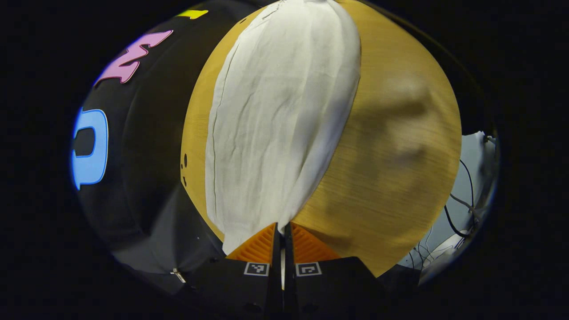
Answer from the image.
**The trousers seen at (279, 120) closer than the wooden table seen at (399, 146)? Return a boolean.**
False

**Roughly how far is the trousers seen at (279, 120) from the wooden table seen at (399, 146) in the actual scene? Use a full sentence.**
The segment joining the trousers seen at (279, 120) and the wooden table seen at (399, 146) has a length of 130 mm.

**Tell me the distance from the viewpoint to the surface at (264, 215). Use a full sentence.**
Measured from the camera, the surface at (264, 215) is 187 mm away.

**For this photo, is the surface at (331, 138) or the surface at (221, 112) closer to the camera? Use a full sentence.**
Measured from the camera, the closer of the surface at (331, 138) and the surface at (221, 112) is the surface at (331, 138).

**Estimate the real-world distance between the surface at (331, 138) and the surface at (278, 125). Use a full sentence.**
Measured point to point, the surface at (331, 138) and the surface at (278, 125) are 69 mm apart.

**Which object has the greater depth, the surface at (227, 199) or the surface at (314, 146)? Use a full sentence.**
Of the two, the surface at (227, 199) and the surface at (314, 146), the farther is the surface at (227, 199).

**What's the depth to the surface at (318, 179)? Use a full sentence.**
The estimated depth of the surface at (318, 179) from the camera is 134 mm.

